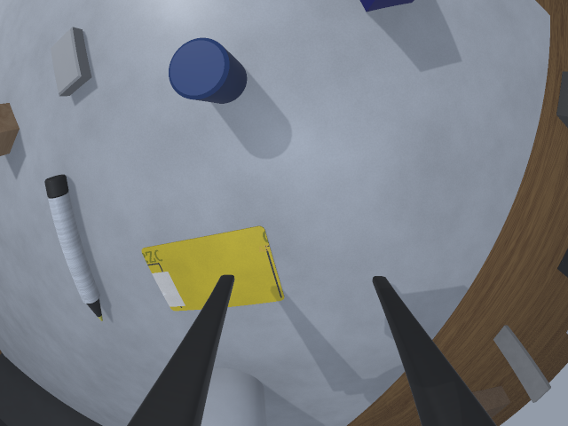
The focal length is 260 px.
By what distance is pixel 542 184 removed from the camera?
0.72 m

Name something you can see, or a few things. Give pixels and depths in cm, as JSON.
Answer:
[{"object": "marker", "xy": [72, 241], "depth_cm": 13.7}, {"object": "cylinder", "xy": [207, 72], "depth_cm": 7.8}, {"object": "card", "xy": [210, 259], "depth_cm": 14.9}, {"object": "block", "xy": [70, 62], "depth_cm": 9.5}, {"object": "cup", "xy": [234, 399], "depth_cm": 16.0}]

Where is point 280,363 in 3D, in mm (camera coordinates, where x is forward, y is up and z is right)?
(185, -123, -3)

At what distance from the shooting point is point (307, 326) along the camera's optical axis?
0.17m

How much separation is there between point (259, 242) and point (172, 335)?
11.9 centimetres

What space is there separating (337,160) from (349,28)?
0.07 metres

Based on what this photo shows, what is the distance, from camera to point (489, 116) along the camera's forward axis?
0.11 metres

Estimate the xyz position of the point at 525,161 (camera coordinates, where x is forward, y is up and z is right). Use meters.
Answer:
(0.117, 0.035, 0.166)

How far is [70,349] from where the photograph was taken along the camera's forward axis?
8.56 inches

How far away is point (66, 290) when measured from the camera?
0.572 feet

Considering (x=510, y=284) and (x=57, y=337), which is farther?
(x=510, y=284)

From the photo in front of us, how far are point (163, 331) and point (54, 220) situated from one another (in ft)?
0.40

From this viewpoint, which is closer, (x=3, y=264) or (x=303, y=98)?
(x=303, y=98)

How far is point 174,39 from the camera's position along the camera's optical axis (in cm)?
10.4

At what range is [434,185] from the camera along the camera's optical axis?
128mm

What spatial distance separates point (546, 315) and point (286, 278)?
7.208ft

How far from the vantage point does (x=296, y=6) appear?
0.10 meters
